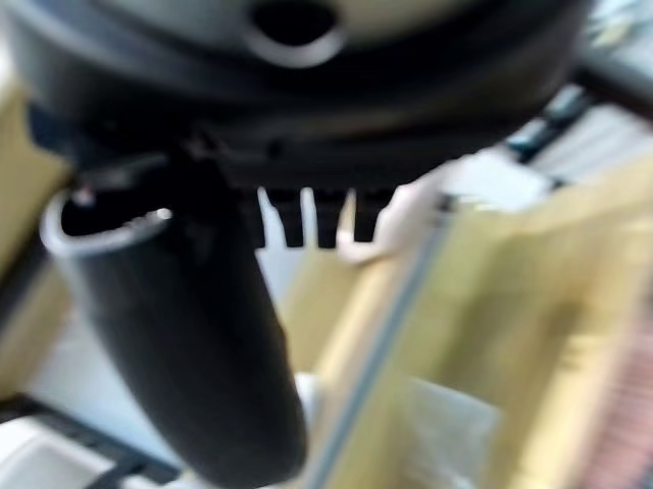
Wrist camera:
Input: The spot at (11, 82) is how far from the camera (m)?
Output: 0.243 m from the camera.
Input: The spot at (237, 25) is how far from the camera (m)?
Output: 0.039 m from the camera.
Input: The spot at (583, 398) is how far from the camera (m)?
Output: 0.210 m from the camera.
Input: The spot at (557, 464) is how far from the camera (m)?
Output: 0.204 m from the camera.
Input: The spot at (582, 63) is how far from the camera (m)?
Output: 0.216 m from the camera.
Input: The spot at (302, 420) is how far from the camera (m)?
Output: 0.098 m from the camera.
